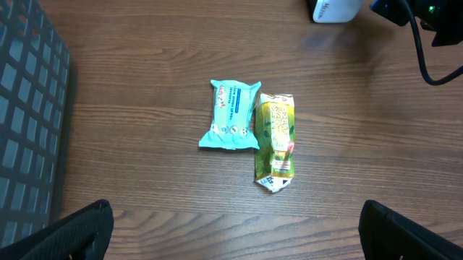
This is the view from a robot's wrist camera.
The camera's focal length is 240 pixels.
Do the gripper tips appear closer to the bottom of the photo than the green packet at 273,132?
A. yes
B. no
A
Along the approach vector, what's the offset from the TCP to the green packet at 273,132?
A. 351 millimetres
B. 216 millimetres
B
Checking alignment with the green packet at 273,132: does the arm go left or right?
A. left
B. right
B
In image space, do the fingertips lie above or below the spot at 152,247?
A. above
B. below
A
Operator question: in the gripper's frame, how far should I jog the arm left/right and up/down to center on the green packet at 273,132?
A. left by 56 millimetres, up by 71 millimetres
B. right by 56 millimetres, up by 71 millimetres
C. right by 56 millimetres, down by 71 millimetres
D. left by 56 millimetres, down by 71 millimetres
C
